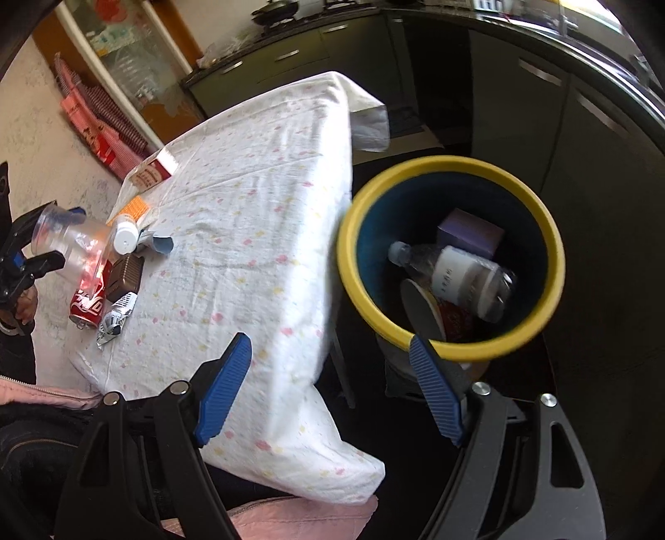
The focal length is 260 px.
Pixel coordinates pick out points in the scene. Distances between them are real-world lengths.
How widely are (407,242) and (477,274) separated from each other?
5.02 inches

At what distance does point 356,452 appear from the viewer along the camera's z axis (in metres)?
0.204

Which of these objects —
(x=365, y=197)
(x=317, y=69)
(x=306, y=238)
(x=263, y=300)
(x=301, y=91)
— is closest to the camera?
(x=263, y=300)

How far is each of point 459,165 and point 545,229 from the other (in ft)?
0.404

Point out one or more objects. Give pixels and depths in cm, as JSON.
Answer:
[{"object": "plastic bottle", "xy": [461, 278], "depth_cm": 24.8}, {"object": "silver wrapper", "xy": [116, 317], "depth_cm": 22.0}, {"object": "purple box", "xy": [469, 232], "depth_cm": 27.3}, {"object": "white bottle", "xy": [124, 236], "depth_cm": 26.3}, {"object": "brown box", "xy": [124, 272], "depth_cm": 24.7}, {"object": "orange packet", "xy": [135, 207], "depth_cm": 33.9}]

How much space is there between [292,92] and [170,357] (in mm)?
436

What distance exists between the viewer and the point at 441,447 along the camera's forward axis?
593 mm

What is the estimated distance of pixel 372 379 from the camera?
772 millimetres

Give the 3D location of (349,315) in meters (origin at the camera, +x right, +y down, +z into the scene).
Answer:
(0.069, 0.152, 0.906)

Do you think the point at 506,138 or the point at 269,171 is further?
the point at 506,138

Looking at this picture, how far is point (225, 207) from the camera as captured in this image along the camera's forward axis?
0.887ft

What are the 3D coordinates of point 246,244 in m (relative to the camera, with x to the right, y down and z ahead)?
(-0.077, -0.026, 0.227)

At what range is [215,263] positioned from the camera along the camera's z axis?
0.230 meters

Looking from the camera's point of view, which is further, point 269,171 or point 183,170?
point 183,170

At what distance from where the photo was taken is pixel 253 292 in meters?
0.198

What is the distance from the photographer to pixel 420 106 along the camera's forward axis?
1.126 m

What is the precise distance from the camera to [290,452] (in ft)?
0.480

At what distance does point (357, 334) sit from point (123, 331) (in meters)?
0.733
